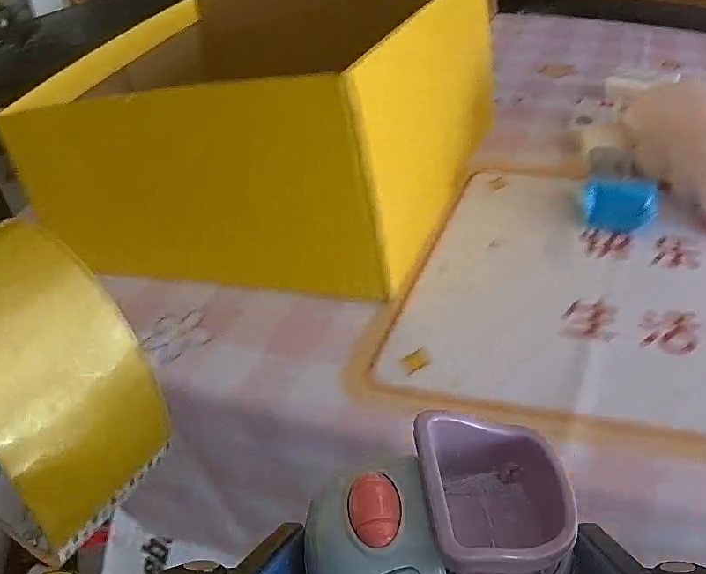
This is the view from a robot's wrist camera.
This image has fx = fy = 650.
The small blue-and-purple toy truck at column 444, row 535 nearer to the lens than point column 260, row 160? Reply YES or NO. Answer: YES
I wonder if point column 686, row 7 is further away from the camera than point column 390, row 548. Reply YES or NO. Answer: YES
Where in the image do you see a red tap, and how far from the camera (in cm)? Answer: no red tap visible
